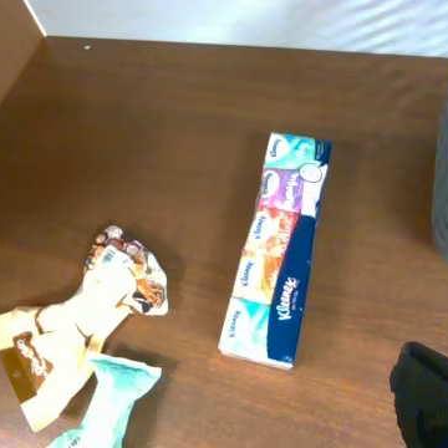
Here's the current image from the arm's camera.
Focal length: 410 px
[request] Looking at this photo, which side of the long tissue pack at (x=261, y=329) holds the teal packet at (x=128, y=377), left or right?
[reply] left
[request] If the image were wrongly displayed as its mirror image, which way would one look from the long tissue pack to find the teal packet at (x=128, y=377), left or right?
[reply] right
